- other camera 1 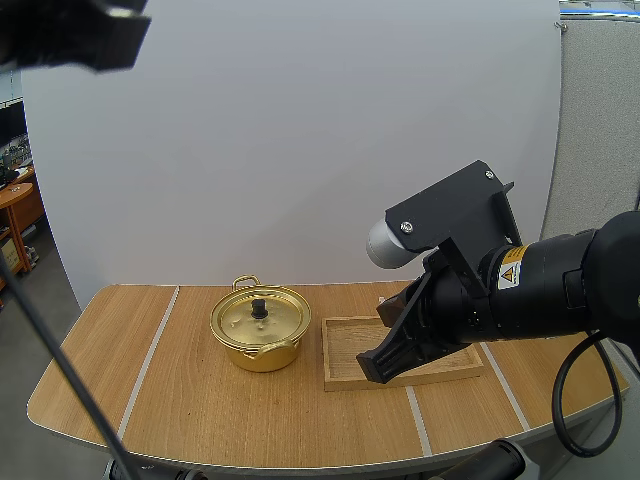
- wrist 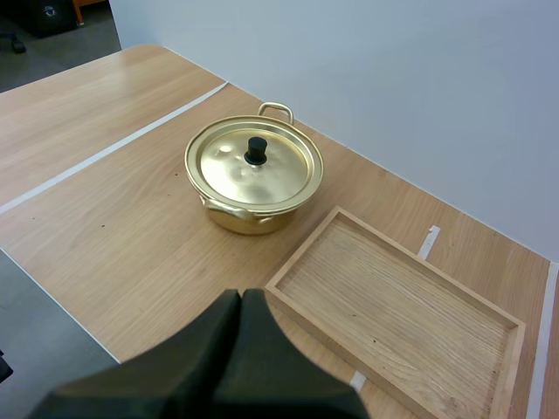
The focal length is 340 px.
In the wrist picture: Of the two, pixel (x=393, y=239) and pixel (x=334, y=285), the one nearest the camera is pixel (x=334, y=285).
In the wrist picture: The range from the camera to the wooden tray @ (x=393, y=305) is 39 cm.
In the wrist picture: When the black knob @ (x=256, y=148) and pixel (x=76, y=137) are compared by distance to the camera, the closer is the black knob @ (x=256, y=148).
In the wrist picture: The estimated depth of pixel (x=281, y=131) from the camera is 46 cm.
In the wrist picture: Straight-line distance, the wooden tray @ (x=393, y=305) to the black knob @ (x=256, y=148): 24 cm.
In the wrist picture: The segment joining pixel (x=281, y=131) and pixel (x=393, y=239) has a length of 21 cm.
